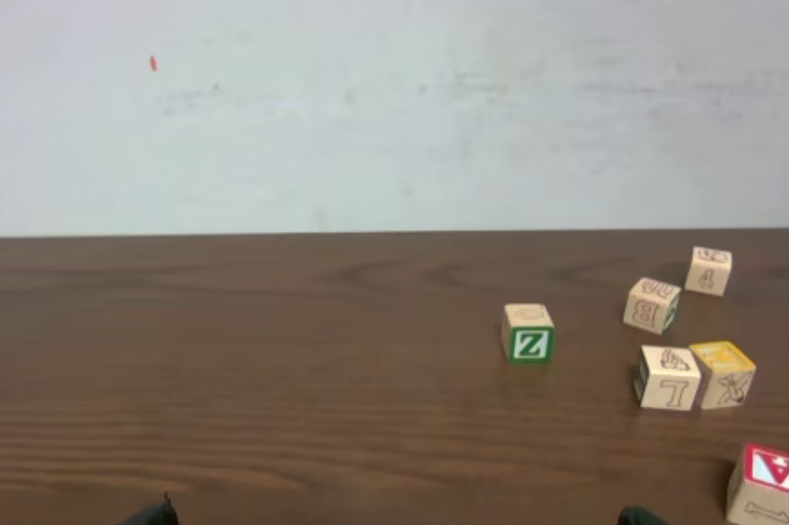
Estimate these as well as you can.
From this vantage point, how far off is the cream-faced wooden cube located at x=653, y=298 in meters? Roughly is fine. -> ~0.43 m
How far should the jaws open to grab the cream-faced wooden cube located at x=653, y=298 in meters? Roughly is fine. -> ~0.03 m
